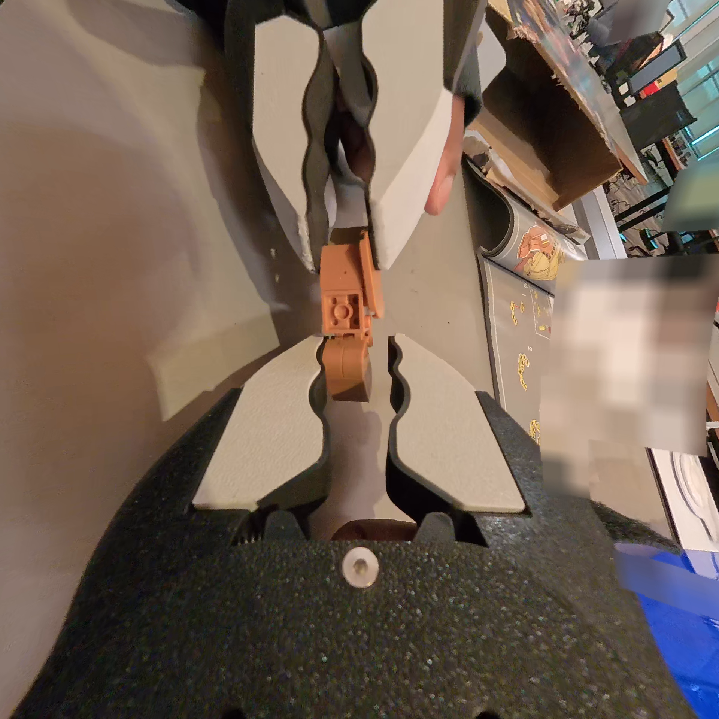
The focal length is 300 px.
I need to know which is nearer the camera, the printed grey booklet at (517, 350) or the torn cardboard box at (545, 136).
I'd say the printed grey booklet.
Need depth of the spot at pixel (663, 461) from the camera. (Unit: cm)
Looks like 35cm.
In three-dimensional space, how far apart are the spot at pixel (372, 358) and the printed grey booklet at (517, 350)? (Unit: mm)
The distance is about 152mm.
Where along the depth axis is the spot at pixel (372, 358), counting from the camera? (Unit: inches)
Its depth is about 7in.
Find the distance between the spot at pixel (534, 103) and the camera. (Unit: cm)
Its depth is about 50cm.
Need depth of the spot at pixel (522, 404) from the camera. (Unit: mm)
Roughly 240mm.
